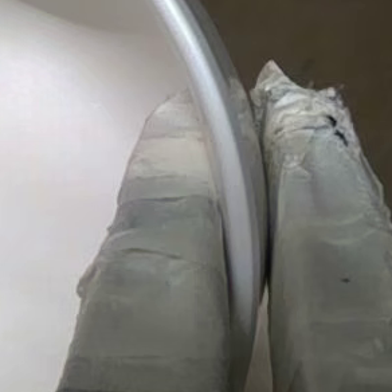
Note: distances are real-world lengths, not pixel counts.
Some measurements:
Prompt: How far apart, point to point, are pixel [144, 275] and pixel [124, 382]?
Response: Roughly 1.5 cm.

Prompt: Is pixel [4, 203] less than 9.8 cm out from the lens? Return a boolean.
Response: False

Prompt: Say how far pixel [174, 227] is from pixel [3, 57].
Response: Roughly 7.2 cm.

Prompt: How far back from the lens is pixel [107, 307]?
Response: Roughly 9.1 cm.

Prompt: Quick check: how far is pixel [107, 307] from pixel [88, 379]?
Response: Roughly 1.0 cm.

Prompt: Estimate how far from the lens pixel [3, 57] is.
Response: Roughly 15.7 cm.

Prompt: Looking at this photo, what's the depth of pixel [174, 227]?
Response: Roughly 10.0 cm.

Prompt: Say the depth of pixel [144, 275].
Response: Roughly 9.5 cm.

